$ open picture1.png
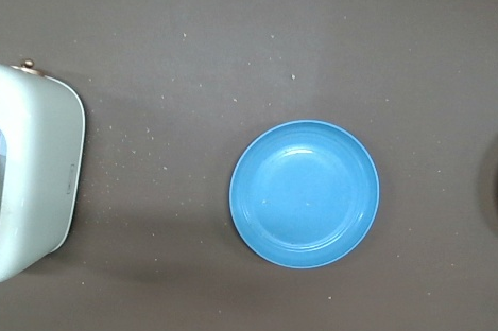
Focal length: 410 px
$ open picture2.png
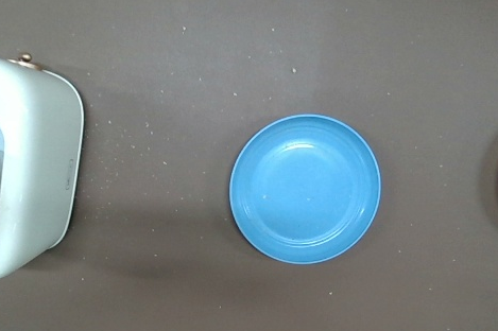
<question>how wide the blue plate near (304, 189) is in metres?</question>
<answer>approx. 0.200 meters</answer>
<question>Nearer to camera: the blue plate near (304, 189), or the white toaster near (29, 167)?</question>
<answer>the white toaster</answer>
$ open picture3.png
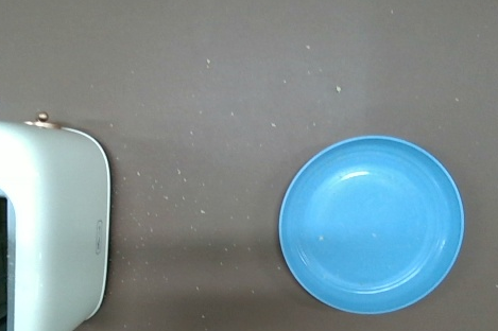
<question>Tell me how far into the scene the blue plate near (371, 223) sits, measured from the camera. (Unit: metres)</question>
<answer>approx. 0.466 meters</answer>
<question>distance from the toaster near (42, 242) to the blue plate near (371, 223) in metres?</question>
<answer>approx. 0.342 meters</answer>
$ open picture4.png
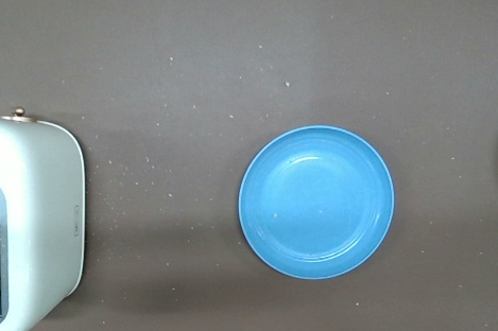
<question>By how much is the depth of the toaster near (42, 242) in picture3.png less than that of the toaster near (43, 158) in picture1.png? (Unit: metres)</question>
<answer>0.074 meters</answer>
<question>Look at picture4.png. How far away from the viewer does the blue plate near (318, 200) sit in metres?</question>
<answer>approx. 0.539 meters</answer>
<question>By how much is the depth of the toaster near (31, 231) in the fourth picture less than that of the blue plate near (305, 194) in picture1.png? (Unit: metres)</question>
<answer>0.171 meters</answer>
